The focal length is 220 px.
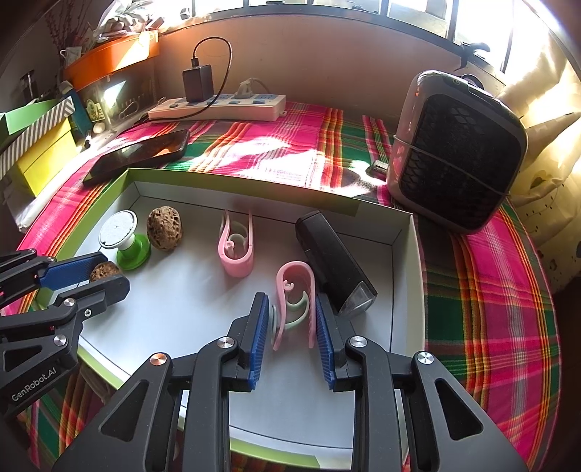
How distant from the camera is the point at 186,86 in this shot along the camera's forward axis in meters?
0.284

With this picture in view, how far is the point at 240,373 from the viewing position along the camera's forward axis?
67 millimetres

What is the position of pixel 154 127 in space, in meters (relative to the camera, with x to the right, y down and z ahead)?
(-0.241, -0.209, 0.310)

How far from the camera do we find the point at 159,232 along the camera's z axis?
132 millimetres

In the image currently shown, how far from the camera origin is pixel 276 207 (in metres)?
0.159

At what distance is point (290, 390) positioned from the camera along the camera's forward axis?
10.1 cm

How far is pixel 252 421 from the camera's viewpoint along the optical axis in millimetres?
89

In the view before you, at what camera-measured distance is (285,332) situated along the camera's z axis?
120 mm

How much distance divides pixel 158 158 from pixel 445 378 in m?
0.303

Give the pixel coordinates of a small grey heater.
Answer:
(458,153)

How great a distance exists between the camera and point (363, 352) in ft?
0.233

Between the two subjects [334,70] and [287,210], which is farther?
[334,70]

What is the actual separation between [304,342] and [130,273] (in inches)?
5.22

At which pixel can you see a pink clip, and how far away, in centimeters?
(294, 287), 13.1 centimeters

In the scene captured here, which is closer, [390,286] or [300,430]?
[300,430]

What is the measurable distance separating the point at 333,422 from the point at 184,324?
0.337ft

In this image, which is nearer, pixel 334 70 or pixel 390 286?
pixel 390 286

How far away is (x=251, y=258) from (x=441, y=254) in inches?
6.18

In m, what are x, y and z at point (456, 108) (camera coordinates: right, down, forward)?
(0.121, -0.098, 0.104)
